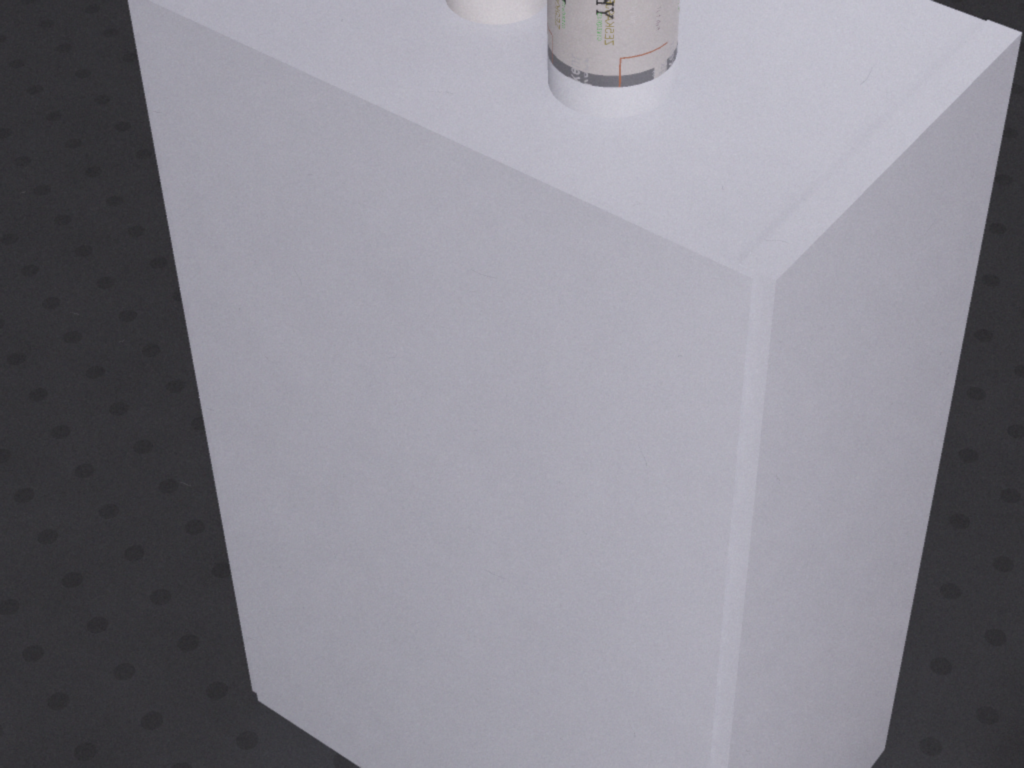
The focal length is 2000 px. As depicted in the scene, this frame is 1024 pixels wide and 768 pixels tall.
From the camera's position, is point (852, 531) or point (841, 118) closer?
point (841, 118)

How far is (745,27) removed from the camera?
0.85 meters

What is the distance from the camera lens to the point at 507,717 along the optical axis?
1.05 meters

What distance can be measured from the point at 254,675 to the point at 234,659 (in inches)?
1.78

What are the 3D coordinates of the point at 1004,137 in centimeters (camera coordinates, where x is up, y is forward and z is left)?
(20.1, 162.6, -40.1)

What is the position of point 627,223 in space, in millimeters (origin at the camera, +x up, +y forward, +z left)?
(61, 760, -44)

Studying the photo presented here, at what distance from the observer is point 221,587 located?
130.3cm

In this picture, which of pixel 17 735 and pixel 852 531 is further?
pixel 17 735

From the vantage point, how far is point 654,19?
0.78 m

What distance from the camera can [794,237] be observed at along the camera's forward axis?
0.75 metres

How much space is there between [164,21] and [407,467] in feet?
0.79

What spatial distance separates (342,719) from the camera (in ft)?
3.86

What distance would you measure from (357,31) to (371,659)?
1.302 ft

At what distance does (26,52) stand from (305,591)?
80.6cm

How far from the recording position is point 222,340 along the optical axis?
1.00 m

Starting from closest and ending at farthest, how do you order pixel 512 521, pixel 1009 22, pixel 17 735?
pixel 512 521 < pixel 17 735 < pixel 1009 22

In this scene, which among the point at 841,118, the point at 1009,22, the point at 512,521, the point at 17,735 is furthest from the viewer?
the point at 1009,22

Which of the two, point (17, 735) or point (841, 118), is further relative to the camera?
point (17, 735)

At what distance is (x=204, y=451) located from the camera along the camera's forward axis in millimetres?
1391

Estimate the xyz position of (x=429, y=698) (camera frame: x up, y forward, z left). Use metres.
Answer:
(-0.172, 1.092, 0.045)

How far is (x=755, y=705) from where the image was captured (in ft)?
3.09

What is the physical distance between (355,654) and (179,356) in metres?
0.41

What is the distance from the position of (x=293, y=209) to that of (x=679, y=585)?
0.24m
